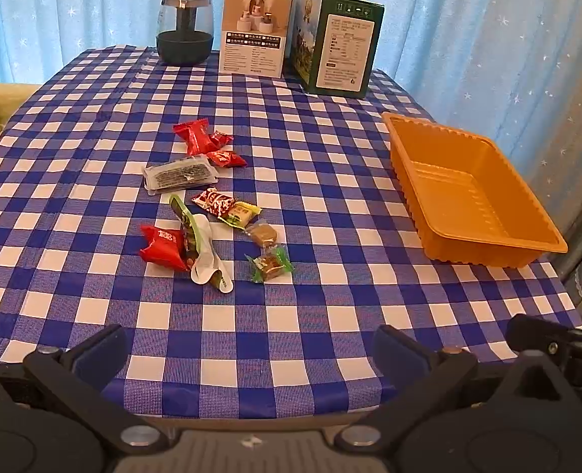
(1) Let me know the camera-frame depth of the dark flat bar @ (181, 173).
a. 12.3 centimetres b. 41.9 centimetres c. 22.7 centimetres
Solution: b
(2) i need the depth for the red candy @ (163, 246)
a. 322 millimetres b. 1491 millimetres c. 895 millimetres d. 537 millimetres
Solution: a
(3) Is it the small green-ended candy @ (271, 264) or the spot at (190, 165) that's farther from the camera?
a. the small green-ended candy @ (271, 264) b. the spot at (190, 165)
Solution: b
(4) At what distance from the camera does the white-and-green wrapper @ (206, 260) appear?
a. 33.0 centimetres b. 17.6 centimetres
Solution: a
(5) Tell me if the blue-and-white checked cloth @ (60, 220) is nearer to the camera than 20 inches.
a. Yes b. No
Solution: a
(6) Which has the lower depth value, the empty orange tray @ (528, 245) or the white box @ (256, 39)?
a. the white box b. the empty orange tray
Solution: b
